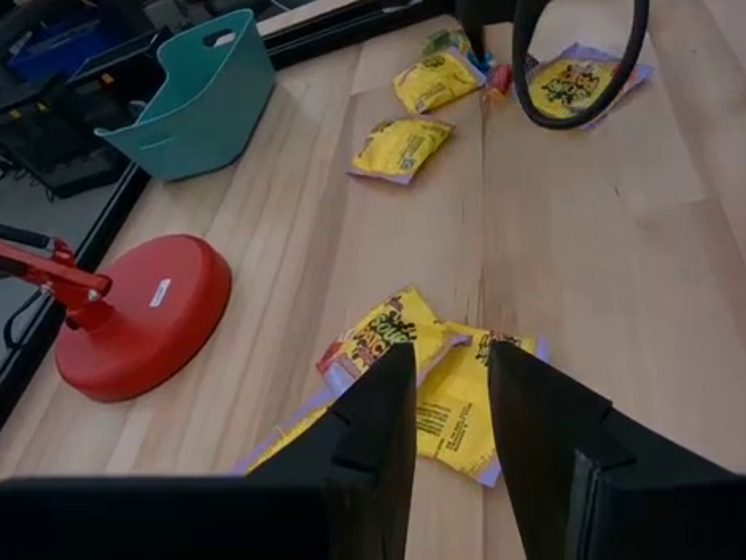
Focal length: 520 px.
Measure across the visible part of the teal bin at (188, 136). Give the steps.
True span ≈ 19.3 cm
Edges: (147, 169), (255, 29)
Span in the image = √((255 - 147)² + (169 - 29)²) = 177 px
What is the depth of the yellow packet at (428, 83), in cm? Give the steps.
True span ≈ 7.1 cm
Edges: (399, 98), (469, 63)
Span in the image = √((469 - 399)² + (98 - 63)²) = 78 px
Distance = focal length · true span / span in the image = 520 · 7.1 / 78 = 47.3 cm
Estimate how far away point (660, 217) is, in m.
0.303
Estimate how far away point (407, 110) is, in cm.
47.4
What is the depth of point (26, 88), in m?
2.456
